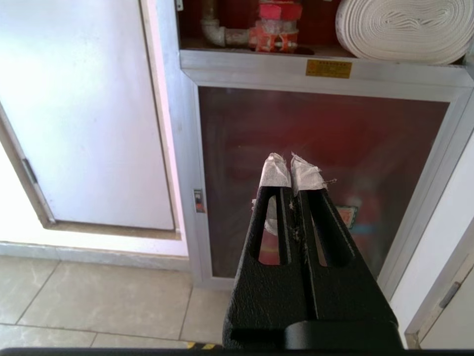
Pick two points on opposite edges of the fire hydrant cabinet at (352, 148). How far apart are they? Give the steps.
Physical size: about 70.2 cm
Edges: (173, 148), (463, 148)
Size in pixels = 463 - 173 = 290 px
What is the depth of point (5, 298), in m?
1.270
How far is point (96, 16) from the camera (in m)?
0.845
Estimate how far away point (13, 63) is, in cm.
93.8
